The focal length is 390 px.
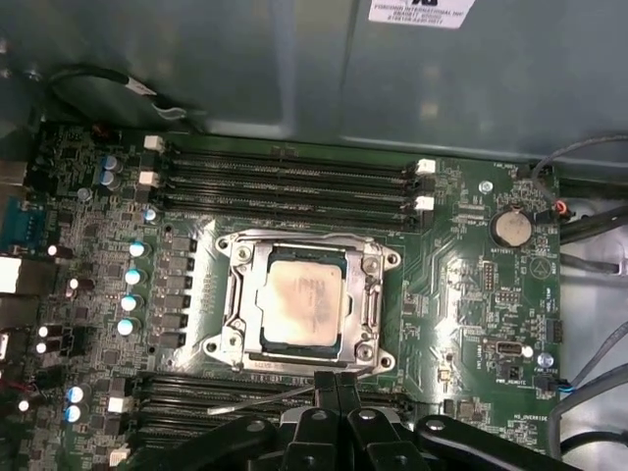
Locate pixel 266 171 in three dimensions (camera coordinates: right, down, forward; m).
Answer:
(-0.026, -0.039, 0.221)

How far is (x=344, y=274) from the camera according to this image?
0.210 meters

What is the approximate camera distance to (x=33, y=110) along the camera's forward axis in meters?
0.182

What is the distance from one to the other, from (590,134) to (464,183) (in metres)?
0.063

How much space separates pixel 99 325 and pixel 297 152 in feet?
0.473

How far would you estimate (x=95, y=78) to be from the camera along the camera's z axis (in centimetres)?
17.6

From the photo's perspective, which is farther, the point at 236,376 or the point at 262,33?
the point at 236,376

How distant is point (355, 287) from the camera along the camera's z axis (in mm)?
207

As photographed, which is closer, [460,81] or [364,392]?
[460,81]

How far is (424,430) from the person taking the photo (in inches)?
4.18

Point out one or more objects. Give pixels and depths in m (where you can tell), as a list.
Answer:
- coin battery (510,229): 0.215 m
- thin wire locking lever (235,407)
- cpu cover (237,295): 0.208 m

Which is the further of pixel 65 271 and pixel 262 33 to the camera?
pixel 65 271

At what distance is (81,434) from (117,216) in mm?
116

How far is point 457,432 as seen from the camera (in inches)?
4.06

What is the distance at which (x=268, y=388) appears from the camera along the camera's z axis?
8.05 inches

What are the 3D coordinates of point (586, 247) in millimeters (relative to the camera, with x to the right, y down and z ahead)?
(169, 5, 238)

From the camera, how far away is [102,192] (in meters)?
0.219

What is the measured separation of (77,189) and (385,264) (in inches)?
7.03
